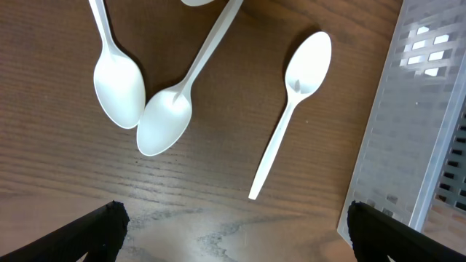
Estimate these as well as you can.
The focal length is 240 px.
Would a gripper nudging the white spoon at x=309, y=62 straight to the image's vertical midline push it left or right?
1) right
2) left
2
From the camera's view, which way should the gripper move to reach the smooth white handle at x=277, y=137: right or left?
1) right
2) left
1
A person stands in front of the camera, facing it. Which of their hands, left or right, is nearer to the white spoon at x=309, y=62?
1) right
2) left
2
